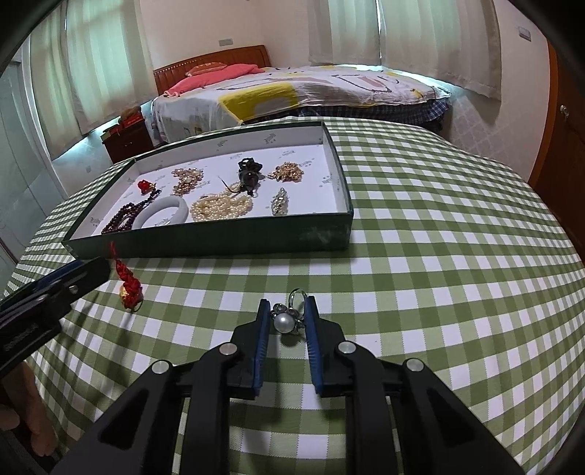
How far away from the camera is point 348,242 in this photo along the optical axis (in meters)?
0.154

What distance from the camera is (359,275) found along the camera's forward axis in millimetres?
145

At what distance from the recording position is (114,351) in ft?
0.393

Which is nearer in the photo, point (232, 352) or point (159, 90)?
point (232, 352)

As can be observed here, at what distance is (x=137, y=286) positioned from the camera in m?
0.151

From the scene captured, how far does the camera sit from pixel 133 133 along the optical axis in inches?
59.35

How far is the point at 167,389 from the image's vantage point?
53mm

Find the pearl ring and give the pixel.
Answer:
[284,321]

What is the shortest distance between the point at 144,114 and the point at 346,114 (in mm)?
2140

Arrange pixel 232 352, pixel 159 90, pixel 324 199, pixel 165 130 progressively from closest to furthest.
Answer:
pixel 232 352 → pixel 324 199 → pixel 165 130 → pixel 159 90

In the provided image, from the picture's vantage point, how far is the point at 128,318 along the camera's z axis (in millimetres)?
139

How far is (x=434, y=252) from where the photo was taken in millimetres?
149

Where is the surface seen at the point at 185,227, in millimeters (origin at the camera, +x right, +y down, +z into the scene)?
(-71, -17, 147)

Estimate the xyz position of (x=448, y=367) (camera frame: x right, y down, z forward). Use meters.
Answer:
(0.095, 0.068, 0.092)

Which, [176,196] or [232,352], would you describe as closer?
[232,352]

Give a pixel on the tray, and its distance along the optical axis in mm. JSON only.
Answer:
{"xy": [322, 234], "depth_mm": 148}

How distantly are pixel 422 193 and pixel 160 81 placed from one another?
2596mm

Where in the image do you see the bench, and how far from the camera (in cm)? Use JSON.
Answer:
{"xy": [439, 277], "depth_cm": 13.4}

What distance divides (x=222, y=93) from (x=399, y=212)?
0.585m

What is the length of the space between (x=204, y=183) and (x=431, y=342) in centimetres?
27.7
